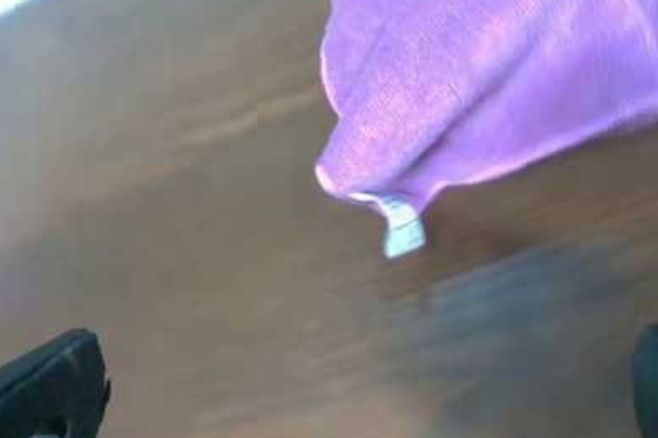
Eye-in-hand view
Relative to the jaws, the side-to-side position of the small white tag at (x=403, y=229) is 1.7 cm to the right.
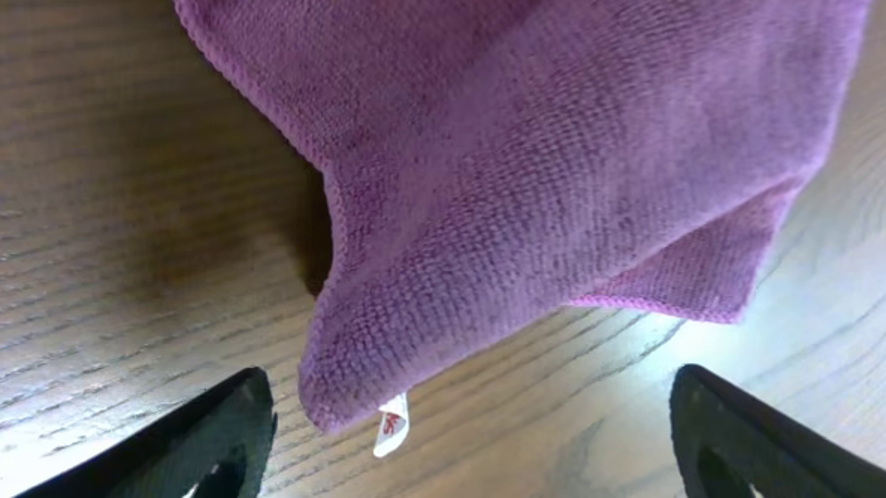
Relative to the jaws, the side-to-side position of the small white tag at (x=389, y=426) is 2.4 cm to the left.
